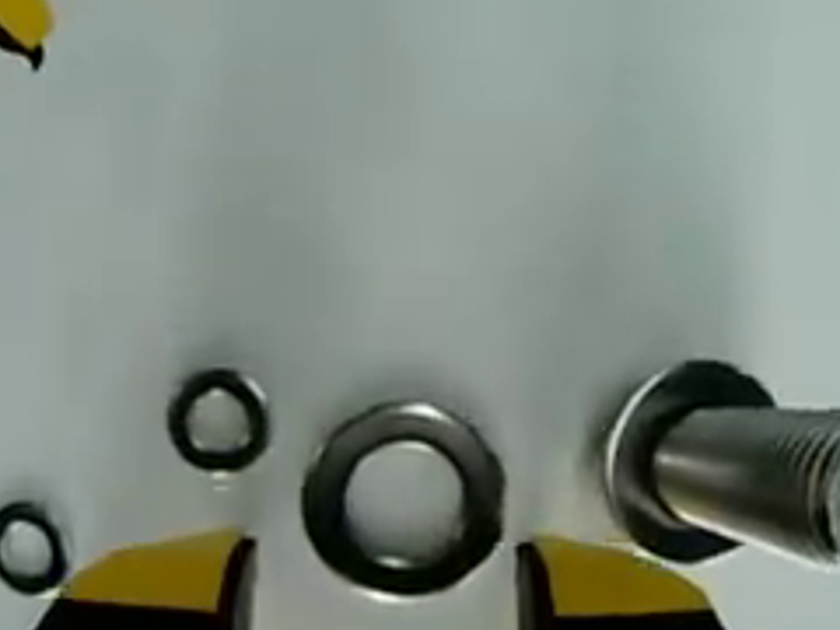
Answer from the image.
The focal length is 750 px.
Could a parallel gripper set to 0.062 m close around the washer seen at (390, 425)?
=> Yep
